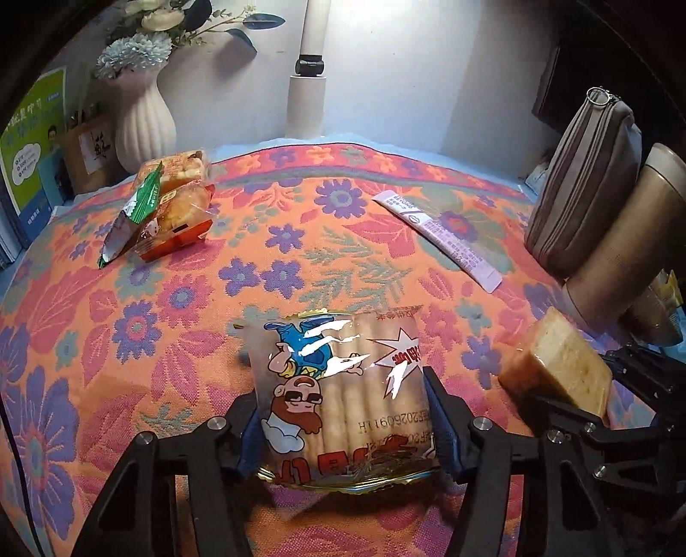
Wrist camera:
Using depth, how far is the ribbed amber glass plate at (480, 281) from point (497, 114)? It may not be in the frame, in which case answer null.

null

So how far away from us is the green sachet at (145, 198) in this picture? It may not be in the frame, in which case answer null.

15.0 centimeters

What distance is the lilac stick sachet at (437, 232) from the camera at? It may not be in the frame, in which case answer null.

20.9 centimeters

In this picture, how far from the camera is the lamp post at (306, 86)? It may not be in the frame, in which case answer null.

23.6 centimeters

Guess how far point (351, 198) is from the lens.

23.5 centimeters

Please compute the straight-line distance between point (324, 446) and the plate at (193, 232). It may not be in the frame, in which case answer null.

null

Taking 70 centimeters as the threshold, is point (400, 91) beyond it from the camera? Yes or no?

No

